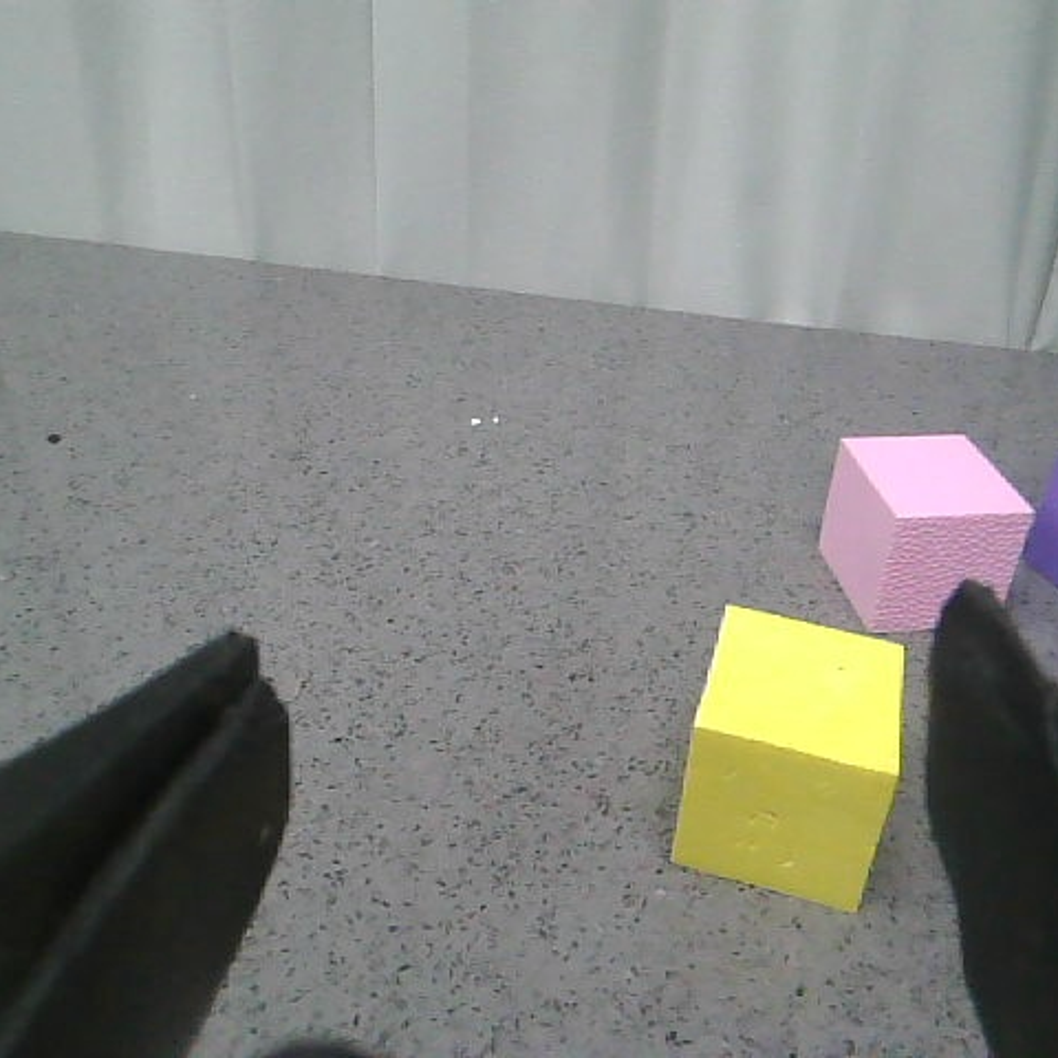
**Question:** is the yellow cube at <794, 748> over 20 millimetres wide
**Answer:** yes

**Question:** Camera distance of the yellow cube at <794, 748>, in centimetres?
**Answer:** Looks like 31 centimetres.

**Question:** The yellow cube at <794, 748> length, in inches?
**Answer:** I make the yellow cube at <794, 748> about 3 inches.

